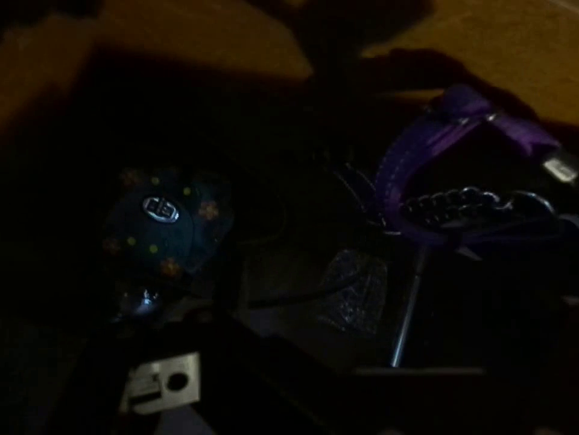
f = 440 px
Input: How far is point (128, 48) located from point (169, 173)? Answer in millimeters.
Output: 116
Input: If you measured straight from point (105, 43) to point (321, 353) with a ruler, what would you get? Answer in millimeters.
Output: 326
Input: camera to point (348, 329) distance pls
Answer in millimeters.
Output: 433
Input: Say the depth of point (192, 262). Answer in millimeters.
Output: 349
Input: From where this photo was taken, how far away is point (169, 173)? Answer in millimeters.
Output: 351
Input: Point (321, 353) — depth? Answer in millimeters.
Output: 434
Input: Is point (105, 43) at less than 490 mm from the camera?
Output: yes
